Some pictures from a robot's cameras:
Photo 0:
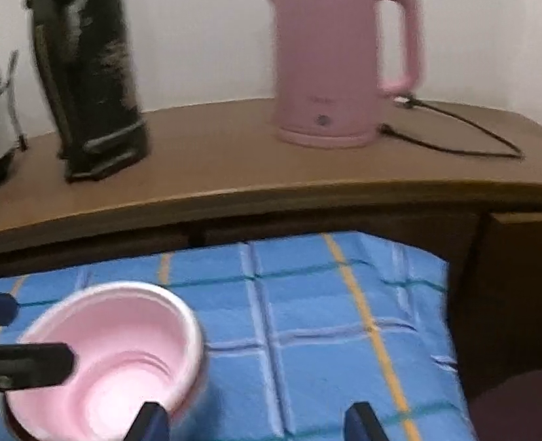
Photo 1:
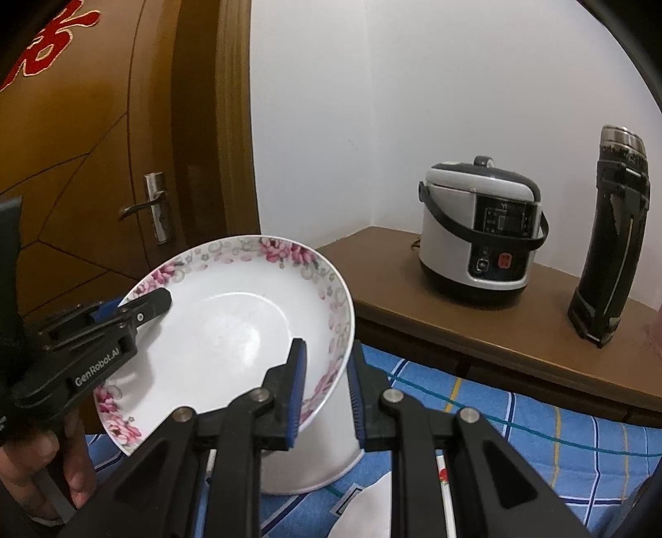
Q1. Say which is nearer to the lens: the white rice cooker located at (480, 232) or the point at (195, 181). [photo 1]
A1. white rice cooker located at (480, 232)

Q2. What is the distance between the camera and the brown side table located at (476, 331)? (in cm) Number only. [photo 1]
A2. 28.8

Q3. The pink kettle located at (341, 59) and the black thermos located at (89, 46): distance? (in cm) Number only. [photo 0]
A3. 28.6

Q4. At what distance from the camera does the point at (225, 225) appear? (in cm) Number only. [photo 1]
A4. 37.8

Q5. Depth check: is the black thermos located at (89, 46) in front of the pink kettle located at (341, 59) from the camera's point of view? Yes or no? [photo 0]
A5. Yes.

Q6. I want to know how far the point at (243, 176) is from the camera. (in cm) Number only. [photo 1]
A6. 36.6

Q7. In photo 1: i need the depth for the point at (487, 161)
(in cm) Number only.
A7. 27.8

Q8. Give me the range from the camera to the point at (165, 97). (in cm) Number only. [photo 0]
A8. 72.2

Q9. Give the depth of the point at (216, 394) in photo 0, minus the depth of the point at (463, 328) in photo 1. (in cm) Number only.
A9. -5.5

